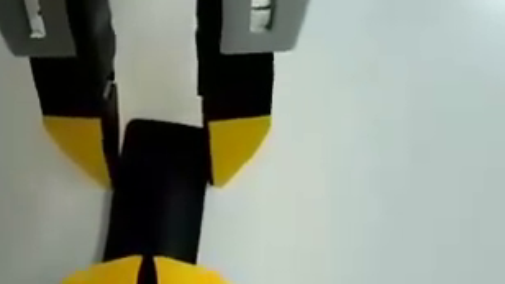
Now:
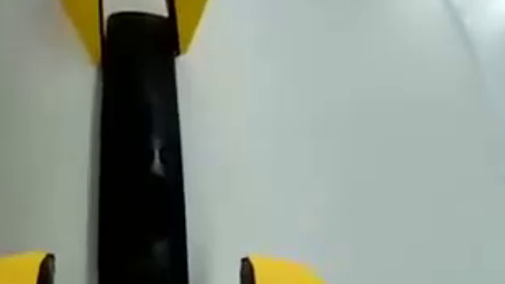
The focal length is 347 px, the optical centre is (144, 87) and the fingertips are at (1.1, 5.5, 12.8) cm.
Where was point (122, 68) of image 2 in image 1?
[135, 213]
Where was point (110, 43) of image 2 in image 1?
[125, 171]
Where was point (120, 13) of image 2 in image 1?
[143, 121]
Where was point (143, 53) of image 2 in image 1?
[168, 192]
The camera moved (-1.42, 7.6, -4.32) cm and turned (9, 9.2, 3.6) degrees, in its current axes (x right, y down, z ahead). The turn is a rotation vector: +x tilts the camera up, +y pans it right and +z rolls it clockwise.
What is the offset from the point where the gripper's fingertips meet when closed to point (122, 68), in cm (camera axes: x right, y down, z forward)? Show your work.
In image 1: (135, 213)
Lens distortion: small
With the camera's turn undone = (135, 213) rotated by (-9, -9.2, -3.6) degrees = (86, 284)
Shift in y = 284 - 68 = 216 px
Pixels from centre = 284 - 87 = 197 px
Depth = (focal length * move down - pixels from centre * move ahead) / shift = (347 * 7.6 - 197 * (-4.32)) / 216 = (2637.2 - (-851.04)) / 216 = 3488.24 / 216 = 16.1 cm
Right of the camera = (x - centre x) * depth / focal length = (122 - 144) * 16.1 / 347 = -1.0 cm
Down from the camera = (y - centre y) * depth / focal length = (68 - 87) * 16.1 / 347 = -0.9 cm
From the fingertips = (right, down, depth) - fingertips = (-1.0, -0.9, 16.1) - (1.1, 5.5, 12.8) = (-2.1, -6.4, 3.3) cm
Between the fingers? no
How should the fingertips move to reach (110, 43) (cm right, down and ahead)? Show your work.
In image 1: (125, 171)
Lens distortion: small
With the camera's turn undone = (125, 171) rotated by (-9, -9.2, -3.6) degrees = (73, 237)
Shift in y = 237 - 43 = 194 px
Pixels from centre = 237 - 87 = 150 px
Depth = (focal length * move down - pixels from centre * move ahead) / shift = (347 * 7.6 - 150 * (-4.32)) / 194 = (2637.2 - (-648)) / 194 = 3285.2 / 194 = 16.9 cm
Right of the camera = (x - centre x) * depth / focal length = (110 - 144) * 16.9 / 347 = -1.7 cm
Down from the camera = (y - centre y) * depth / focal length = (43 - 87) * 16.9 / 347 = -2.1 cm
From the fingertips = (right, down, depth) - fingertips = (-1.7, -2.1, 16.9) - (1.1, 5.5, 12.8) = (-2.8, -7.6, 4.1) cm
Between the fingers? no
